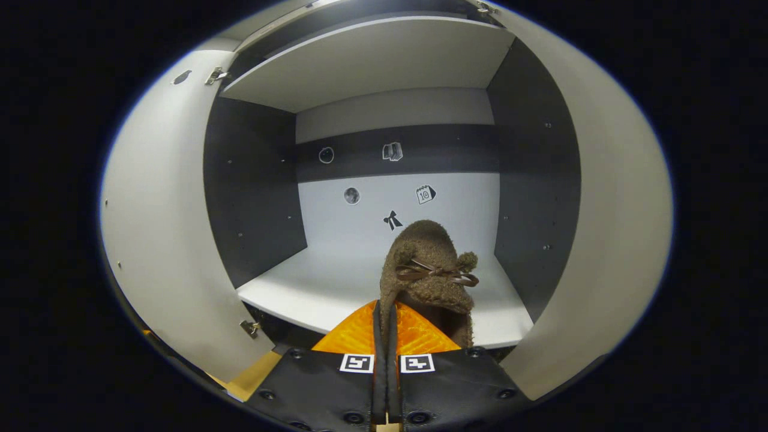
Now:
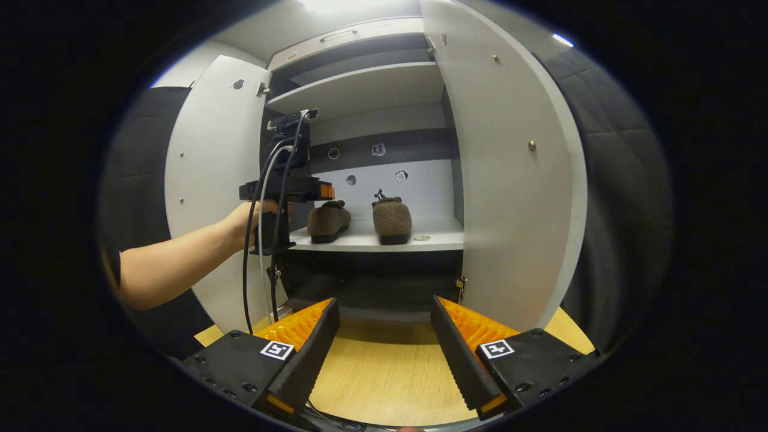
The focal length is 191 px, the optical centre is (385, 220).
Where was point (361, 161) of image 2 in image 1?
[366, 167]
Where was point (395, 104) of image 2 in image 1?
[419, 83]
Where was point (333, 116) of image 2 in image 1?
[328, 100]
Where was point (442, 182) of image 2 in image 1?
[486, 209]
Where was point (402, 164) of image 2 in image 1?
[428, 175]
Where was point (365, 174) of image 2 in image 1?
[372, 188]
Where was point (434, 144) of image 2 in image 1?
[476, 149]
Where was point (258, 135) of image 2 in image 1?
[206, 140]
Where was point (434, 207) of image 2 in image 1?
[469, 241]
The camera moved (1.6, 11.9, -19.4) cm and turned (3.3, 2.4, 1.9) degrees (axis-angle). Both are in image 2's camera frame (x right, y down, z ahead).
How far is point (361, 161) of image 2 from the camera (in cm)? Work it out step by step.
In image 1: (366, 167)
Lens distortion: too large to triangulate
Estimated depth ≈ 61.0 cm
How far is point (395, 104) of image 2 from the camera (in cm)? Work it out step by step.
In image 1: (419, 83)
Lens distortion: too large to triangulate
Estimated depth ≈ 51.8 cm
